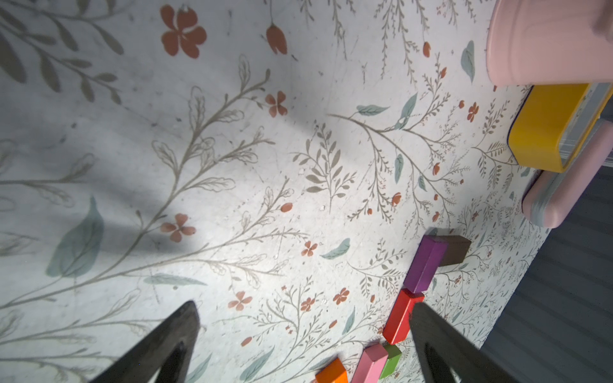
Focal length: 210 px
**Which object lies further away from the lens, the surface at <276, 340> or the surface at <131, 174>?**
surface at <276, 340>

**the surface at <484, 30> vs the surface at <398, 266>, which is further away**
surface at <398, 266>

**Estimate the true distance between the surface at <398, 266> and the surface at <131, 174>. Answer in inches. Leave out the unit.**
9.0

**Which one is deeper in the image, the surface at <465, 25> or the surface at <158, 252>?**
surface at <465, 25>

**how far away is the surface at <95, 214> from the camera in this shot
Answer in inches. Leave out the unit.**
3.5

